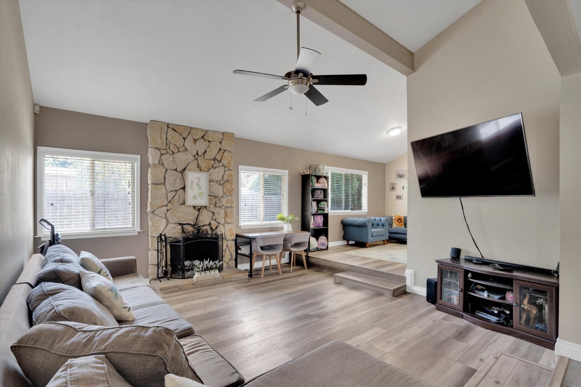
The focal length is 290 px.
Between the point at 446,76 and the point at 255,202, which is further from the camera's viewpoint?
the point at 255,202

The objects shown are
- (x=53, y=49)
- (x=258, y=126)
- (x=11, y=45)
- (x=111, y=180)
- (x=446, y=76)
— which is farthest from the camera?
(x=258, y=126)

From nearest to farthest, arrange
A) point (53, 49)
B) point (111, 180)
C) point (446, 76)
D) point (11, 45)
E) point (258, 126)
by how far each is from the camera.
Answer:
point (11, 45) < point (53, 49) < point (446, 76) < point (111, 180) < point (258, 126)

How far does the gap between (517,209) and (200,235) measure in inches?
172

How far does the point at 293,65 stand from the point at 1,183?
3.27 metres

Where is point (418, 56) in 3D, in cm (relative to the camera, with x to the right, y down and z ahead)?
(177, -189, 400)

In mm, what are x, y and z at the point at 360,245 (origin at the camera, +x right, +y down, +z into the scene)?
(1757, 1317, 7316)

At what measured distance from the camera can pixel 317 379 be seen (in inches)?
54.1

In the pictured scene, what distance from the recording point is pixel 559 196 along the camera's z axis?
270cm

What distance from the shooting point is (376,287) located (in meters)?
4.17

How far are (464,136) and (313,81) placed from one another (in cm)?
183

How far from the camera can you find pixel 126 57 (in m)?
3.23

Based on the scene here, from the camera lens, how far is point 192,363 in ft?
5.03

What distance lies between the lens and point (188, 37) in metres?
3.14

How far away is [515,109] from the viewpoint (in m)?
3.08

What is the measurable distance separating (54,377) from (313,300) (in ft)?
11.2

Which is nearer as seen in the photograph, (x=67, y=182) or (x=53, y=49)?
(x=53, y=49)

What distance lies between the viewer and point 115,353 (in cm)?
91

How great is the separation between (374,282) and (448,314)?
113 cm

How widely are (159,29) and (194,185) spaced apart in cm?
254

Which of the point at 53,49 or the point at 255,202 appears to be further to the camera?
the point at 255,202

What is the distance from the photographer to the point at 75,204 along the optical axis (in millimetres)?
4105

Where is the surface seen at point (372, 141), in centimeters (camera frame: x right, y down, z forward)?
(197, -125, 692)
